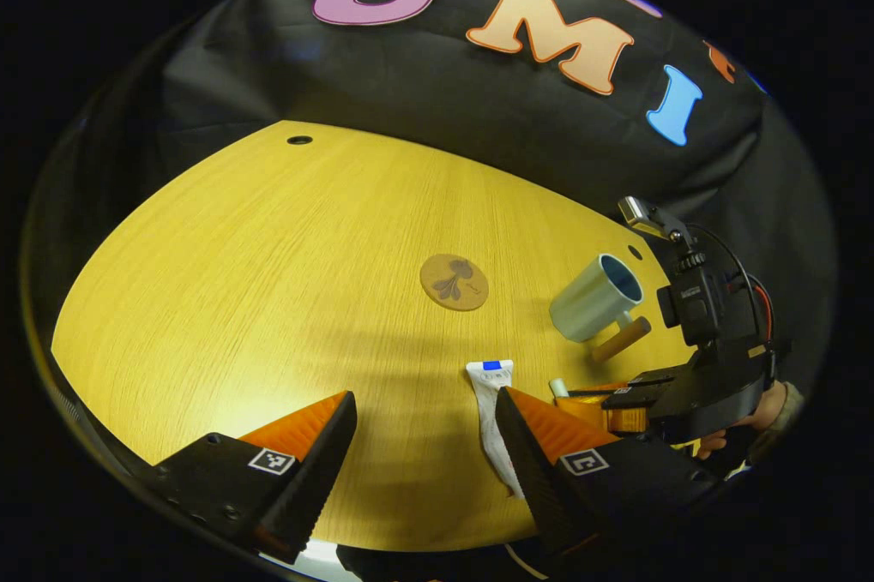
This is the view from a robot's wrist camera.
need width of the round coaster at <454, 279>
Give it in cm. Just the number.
8.4
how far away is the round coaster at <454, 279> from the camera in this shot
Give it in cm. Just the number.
31.9
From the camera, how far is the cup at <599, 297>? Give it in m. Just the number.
0.257
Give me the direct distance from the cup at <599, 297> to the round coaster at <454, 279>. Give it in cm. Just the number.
16.8
